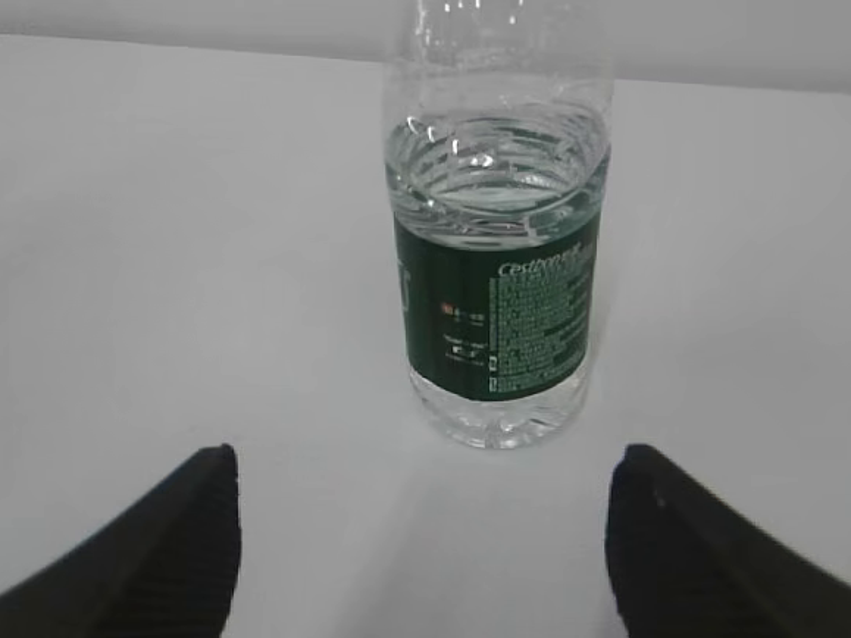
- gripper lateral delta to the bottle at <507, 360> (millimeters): 28 right
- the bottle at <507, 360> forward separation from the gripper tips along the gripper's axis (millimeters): 88
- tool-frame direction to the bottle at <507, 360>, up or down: down
